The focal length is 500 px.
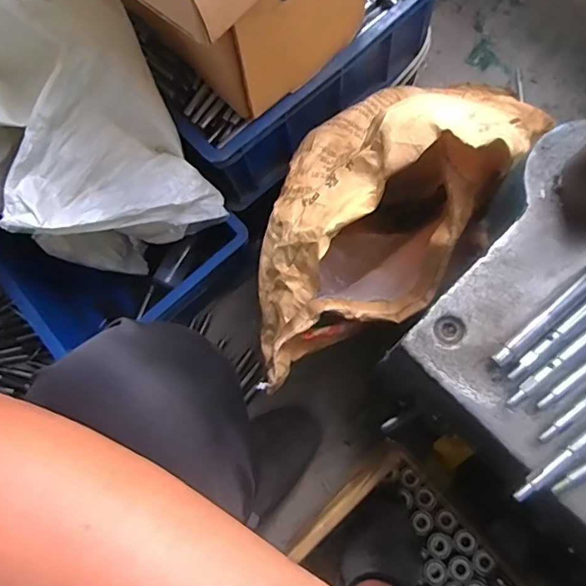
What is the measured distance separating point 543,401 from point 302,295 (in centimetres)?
25.9

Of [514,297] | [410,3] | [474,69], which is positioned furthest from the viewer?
[474,69]

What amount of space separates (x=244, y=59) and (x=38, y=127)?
22.8 centimetres

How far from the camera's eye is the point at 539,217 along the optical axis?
0.35 meters

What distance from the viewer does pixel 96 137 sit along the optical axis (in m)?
0.54

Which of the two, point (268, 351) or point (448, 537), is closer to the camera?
point (268, 351)

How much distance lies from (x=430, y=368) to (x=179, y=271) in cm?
54.1

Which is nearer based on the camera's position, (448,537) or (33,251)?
(448,537)

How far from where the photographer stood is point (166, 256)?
796 millimetres

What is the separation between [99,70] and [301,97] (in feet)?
0.73

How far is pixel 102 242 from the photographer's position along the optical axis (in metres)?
0.70

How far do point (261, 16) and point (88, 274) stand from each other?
650 millimetres

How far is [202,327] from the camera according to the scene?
31.68 inches

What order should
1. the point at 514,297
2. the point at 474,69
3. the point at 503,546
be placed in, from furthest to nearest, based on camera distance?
the point at 474,69
the point at 503,546
the point at 514,297

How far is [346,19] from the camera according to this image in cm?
53.6

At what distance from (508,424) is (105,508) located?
244mm

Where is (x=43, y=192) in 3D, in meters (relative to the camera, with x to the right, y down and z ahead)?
(-0.261, -0.108, 0.538)

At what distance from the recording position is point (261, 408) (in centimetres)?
77.5

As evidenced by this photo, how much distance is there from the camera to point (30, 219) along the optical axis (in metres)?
0.53

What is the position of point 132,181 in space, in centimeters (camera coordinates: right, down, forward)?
(-17.9, -12.8, 56.6)

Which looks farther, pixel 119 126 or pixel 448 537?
pixel 448 537

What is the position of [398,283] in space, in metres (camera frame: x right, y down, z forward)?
(0.128, -0.014, 0.598)

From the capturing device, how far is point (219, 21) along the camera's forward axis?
347 mm
